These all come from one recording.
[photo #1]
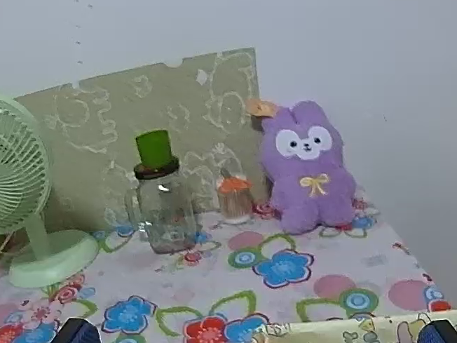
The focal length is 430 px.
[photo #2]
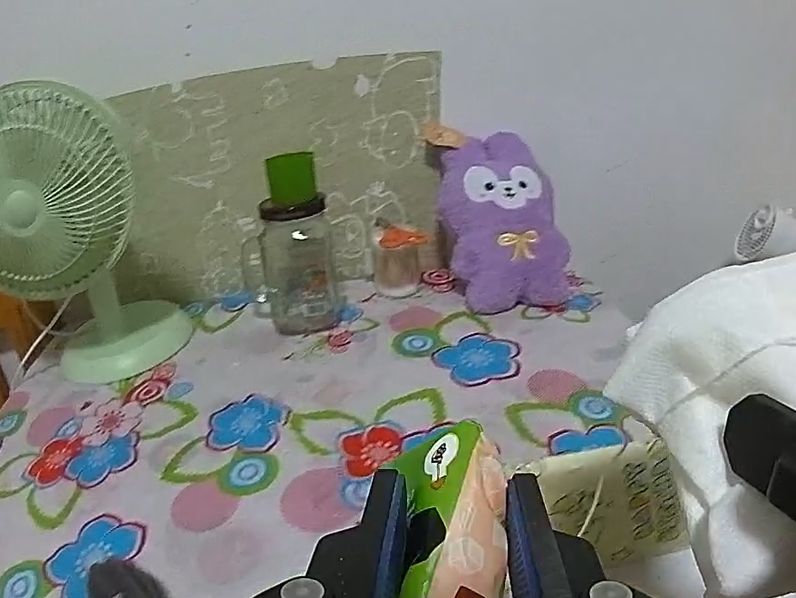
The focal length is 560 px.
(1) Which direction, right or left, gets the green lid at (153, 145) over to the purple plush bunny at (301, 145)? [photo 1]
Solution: right
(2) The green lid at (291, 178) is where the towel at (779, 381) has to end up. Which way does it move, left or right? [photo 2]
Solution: left
